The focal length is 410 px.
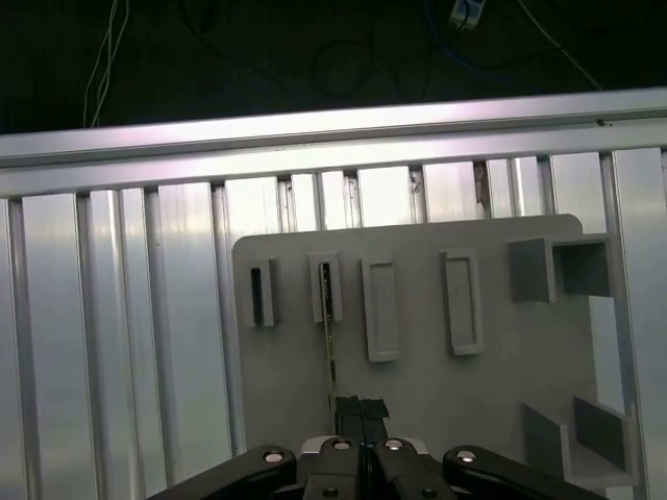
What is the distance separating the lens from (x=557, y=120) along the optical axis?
0.255 meters

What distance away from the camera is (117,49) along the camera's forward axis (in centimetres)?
107.4

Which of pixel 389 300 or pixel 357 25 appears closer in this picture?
pixel 389 300

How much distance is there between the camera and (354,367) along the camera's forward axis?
0.238 m

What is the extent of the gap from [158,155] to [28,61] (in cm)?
116.5

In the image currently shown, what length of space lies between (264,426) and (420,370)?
96mm

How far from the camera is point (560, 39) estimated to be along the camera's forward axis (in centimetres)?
111.6

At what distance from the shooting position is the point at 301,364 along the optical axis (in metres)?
0.237

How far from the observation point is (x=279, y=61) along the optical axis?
1078mm

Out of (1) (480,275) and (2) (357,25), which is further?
(2) (357,25)

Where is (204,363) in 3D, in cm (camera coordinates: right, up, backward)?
(-7.5, -6.3, -24.2)

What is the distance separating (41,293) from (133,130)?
0.110 m

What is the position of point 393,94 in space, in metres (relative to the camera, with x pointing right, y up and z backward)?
(0.163, 0.427, -1.086)

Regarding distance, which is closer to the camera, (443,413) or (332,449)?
(332,449)

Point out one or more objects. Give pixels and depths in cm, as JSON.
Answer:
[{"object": "grey fixture plate", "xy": [449, 407], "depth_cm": 23.8}]

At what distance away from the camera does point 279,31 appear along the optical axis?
108.1 cm

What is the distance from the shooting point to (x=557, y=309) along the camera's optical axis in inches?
9.56

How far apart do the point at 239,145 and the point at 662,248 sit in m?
0.269
